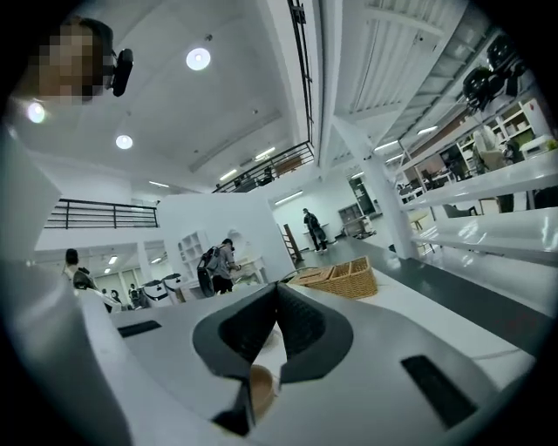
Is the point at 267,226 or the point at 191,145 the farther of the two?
the point at 191,145

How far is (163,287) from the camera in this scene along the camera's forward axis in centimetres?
253.8

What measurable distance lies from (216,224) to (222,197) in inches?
27.15

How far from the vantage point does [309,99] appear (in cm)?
235.3

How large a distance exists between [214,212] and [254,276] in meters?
1.81

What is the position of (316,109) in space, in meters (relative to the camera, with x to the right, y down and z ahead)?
(0.651, -1.932, 1.833)

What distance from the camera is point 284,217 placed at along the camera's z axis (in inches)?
196.26

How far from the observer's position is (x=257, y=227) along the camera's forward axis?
9.611ft

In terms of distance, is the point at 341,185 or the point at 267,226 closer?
the point at 267,226

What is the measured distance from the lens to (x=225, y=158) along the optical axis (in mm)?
5871

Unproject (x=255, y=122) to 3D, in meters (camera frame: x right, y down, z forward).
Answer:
(-0.921, -4.001, 4.587)

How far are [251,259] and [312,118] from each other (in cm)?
384.9

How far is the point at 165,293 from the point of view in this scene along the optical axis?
8.156 ft

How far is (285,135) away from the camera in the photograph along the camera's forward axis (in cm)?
556.0

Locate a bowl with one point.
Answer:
[259, 389]

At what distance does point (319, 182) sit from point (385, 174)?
3.54 metres

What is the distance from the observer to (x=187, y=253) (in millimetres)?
3124

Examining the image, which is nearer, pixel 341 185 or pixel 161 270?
pixel 161 270
